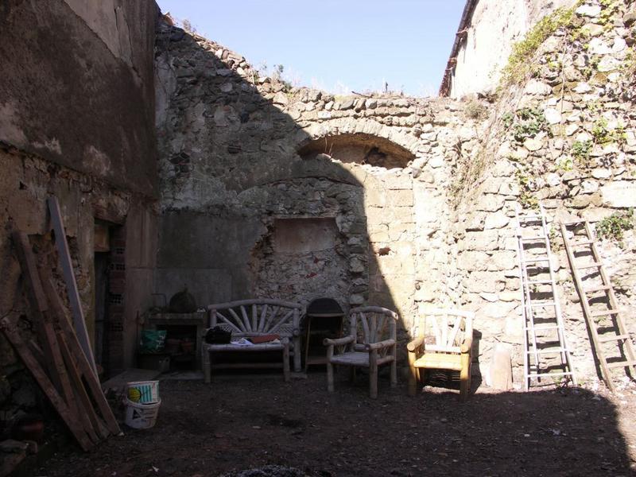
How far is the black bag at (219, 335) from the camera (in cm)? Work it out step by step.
Endpoints: (204, 336), (231, 336)
Real span ≈ 35.1 cm
Apparent span = 231 − 204 = 27 px
Focal length ≈ 520 px
Distance = focal length × real span ÷ apparent span = 520 × 35.1 ÷ 27 = 676.0 cm
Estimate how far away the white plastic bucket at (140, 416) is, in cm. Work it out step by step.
Endpoints: (124, 412), (158, 412)
Real span ≈ 29.6 cm
Apparent span = 158 − 124 = 34 px
Distance = focal length × real span ÷ apparent span = 520 × 29.6 ÷ 34 = 452.7 cm
